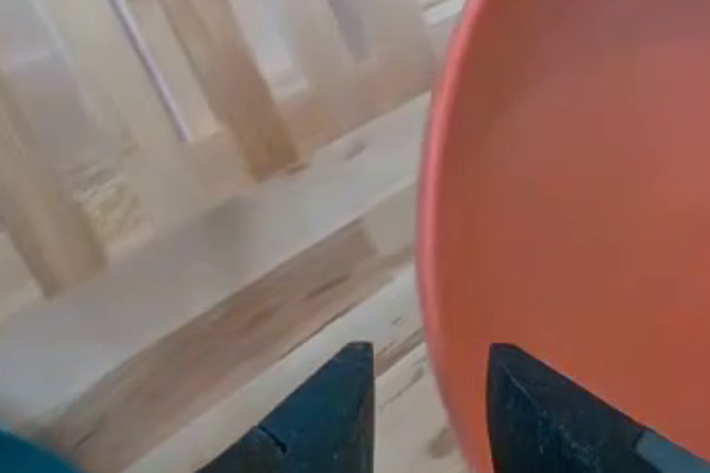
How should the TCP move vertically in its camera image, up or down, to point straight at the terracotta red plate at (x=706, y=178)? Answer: Up
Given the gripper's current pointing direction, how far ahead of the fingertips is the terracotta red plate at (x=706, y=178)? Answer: 8.3 centimetres
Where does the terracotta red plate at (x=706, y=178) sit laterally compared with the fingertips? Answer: Right 8.0 centimetres
